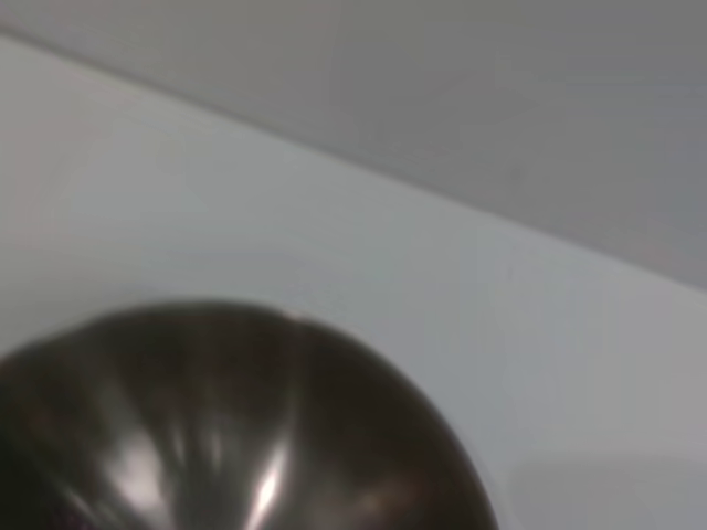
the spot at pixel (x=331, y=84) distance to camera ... 40.6 cm
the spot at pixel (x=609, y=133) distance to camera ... 37.3 cm
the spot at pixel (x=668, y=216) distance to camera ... 40.3 cm
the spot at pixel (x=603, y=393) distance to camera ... 36.4 cm
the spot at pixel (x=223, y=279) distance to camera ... 36.3 cm
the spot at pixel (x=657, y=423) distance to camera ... 35.9 cm
